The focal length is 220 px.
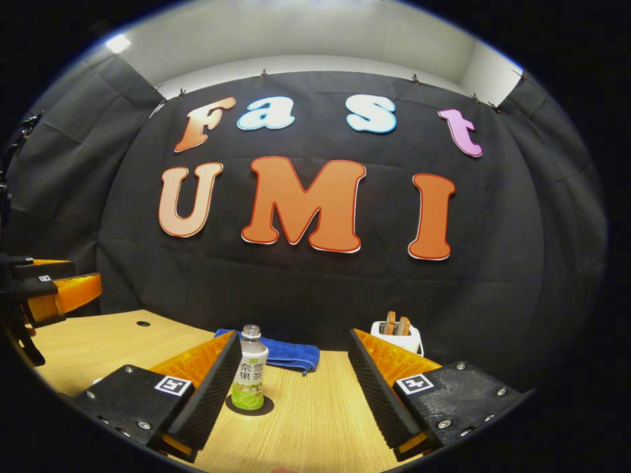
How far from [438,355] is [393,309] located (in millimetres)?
249

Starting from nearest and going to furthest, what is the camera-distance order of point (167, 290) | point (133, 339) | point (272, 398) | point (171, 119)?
point (272, 398), point (133, 339), point (167, 290), point (171, 119)

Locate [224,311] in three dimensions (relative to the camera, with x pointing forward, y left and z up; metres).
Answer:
(0.491, 0.241, -0.229)

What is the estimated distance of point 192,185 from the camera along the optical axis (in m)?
0.538

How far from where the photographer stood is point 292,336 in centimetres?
47.7

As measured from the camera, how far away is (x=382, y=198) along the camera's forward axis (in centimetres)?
48.9

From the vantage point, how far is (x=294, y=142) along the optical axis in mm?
534

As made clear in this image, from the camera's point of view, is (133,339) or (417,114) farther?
(417,114)

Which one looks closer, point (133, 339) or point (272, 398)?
point (272, 398)

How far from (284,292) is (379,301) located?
9.20 inches

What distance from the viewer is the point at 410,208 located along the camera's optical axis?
0.483 m

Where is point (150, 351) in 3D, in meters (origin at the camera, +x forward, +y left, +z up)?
(0.282, 0.353, -0.288)

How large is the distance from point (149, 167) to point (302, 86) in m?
0.670

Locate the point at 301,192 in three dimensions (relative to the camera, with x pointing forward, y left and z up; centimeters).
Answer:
(49.9, 3.3, 12.1)

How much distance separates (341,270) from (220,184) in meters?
0.418

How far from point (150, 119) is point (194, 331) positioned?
3.539 feet

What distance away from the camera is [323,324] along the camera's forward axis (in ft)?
1.557

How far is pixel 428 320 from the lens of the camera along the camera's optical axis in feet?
1.477

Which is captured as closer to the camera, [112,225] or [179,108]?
[112,225]

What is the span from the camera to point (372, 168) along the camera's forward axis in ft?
1.653

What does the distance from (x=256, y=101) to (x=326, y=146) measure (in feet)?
1.213

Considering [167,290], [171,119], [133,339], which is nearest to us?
[133,339]

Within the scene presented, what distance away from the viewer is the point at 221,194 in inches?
20.51
